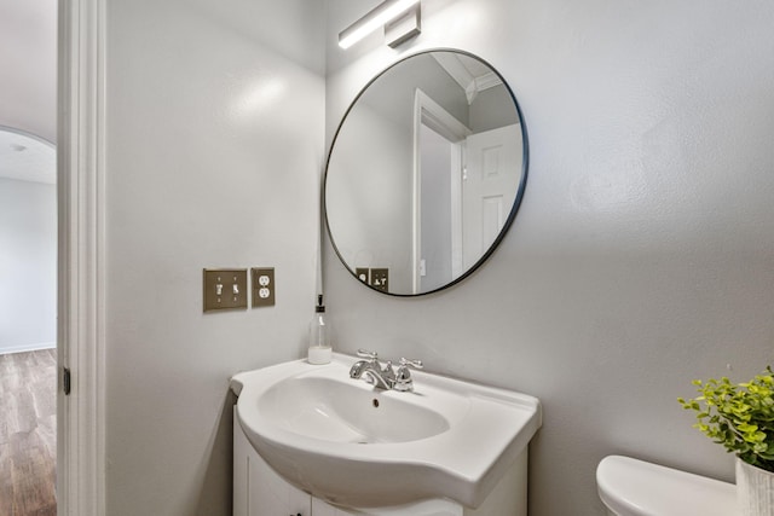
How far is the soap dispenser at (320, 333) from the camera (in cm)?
119.5
